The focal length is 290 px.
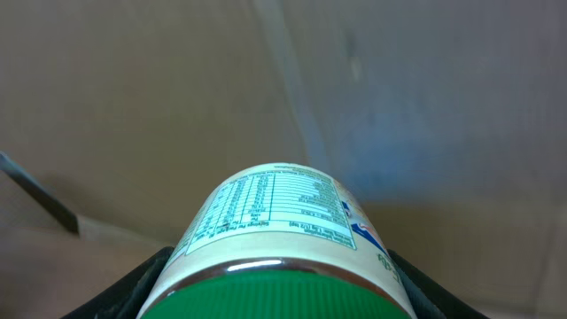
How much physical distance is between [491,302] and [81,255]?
21.89 inches

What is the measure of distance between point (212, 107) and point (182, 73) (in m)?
0.030

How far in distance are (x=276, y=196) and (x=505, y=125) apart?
0.423 ft

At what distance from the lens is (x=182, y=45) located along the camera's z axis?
0.181 metres

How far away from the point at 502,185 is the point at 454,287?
123 millimetres

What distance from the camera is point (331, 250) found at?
0.068 m

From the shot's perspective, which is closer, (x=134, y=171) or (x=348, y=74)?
(x=348, y=74)

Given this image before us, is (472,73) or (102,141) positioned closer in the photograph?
(472,73)

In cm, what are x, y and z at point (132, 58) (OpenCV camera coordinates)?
(-10.6, -7.2, 20.4)

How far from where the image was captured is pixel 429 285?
0.067m

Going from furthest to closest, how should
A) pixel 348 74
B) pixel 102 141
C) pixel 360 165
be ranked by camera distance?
pixel 102 141 > pixel 360 165 > pixel 348 74

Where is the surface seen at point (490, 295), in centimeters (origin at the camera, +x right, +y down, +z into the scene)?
(16.9, 11.1, 23.0)

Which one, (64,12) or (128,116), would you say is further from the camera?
(128,116)

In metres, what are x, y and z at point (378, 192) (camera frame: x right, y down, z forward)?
(0.070, 0.025, 0.204)

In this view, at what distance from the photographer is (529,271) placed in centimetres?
19.9

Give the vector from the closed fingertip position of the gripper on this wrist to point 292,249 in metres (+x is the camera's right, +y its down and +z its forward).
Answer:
(0.003, -0.014, -0.029)

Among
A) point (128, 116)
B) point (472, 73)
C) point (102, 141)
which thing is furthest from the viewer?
point (102, 141)

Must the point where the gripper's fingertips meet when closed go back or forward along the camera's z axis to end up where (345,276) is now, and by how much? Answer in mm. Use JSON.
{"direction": "back", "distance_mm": 32}

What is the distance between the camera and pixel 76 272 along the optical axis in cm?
44.0

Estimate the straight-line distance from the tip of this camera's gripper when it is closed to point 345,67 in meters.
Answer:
0.106

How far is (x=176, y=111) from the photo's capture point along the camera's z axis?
22.6 cm

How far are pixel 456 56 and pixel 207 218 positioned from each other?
0.418 feet

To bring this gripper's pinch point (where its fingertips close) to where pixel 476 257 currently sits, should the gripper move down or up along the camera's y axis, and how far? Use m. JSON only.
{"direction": "down", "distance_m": 0.038}

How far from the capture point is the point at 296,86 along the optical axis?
0.559ft

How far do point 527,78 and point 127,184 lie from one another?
38.1 cm

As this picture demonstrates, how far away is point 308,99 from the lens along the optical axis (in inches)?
6.83

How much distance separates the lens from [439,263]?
0.751ft
